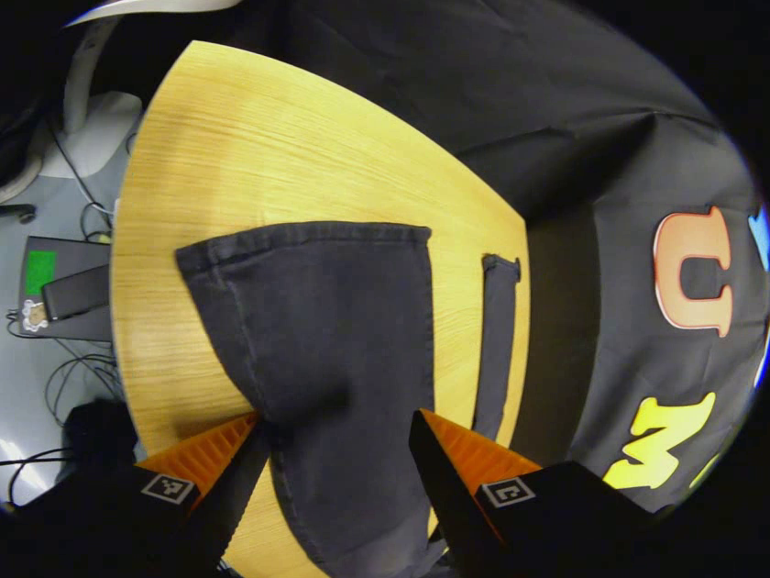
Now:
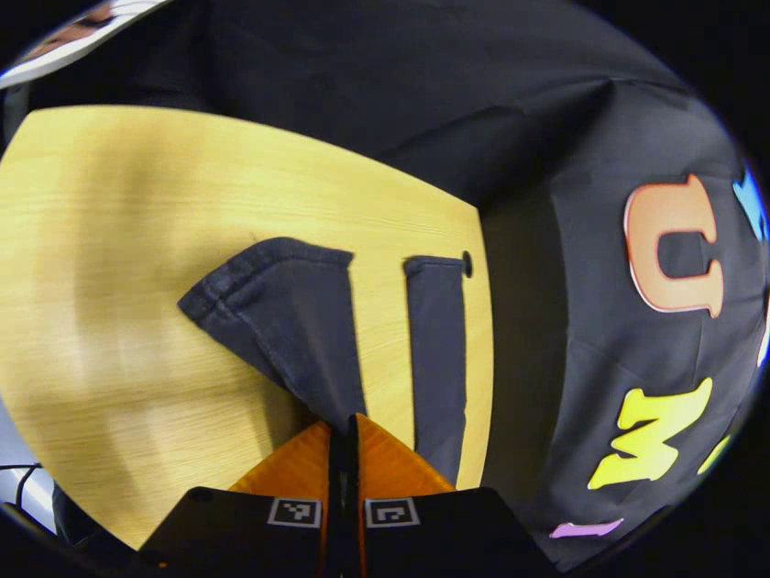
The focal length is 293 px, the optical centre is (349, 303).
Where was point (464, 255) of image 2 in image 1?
[516, 261]
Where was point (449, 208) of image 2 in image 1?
[507, 216]
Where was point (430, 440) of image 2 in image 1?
[482, 427]
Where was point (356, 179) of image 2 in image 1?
[454, 180]
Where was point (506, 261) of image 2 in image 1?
[545, 271]
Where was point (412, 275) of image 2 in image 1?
[488, 269]
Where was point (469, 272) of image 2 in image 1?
[519, 276]
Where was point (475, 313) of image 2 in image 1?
[520, 315]
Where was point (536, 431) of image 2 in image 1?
[558, 433]
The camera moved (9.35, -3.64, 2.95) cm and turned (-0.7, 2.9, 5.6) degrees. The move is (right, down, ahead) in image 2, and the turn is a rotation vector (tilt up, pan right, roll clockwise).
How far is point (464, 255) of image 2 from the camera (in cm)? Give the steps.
In image 1: (516, 261)
Lens distortion: too large to triangulate
Estimated depth ≈ 54.8 cm
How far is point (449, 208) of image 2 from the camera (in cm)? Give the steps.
In image 1: (507, 216)
Lens distortion: too large to triangulate
Estimated depth ≈ 51.3 cm
